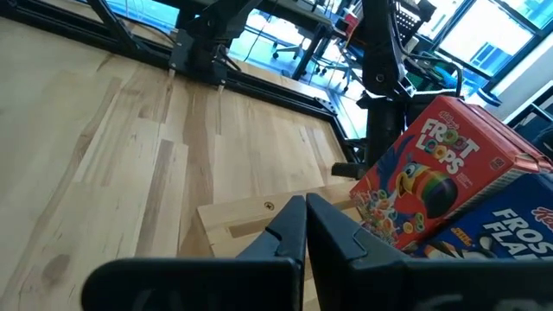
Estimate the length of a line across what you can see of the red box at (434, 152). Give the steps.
True size ≈ 7.2 cm
Opposite edges: (416, 120), (466, 209)
Size in the image = √((466 − 416)² + (209 − 120)²) = 102 px
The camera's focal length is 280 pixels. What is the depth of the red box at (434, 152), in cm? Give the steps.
Distance = focal length × true size ÷ size in the image = 280 × 7.2 ÷ 102 = 19.8 cm
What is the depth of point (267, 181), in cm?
49.4
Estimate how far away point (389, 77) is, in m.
0.415
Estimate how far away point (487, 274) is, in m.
0.035
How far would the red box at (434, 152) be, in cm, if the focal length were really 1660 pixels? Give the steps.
Distance = focal length × true size ÷ size in the image = 1660 × 7.2 ÷ 102 = 117.2 cm
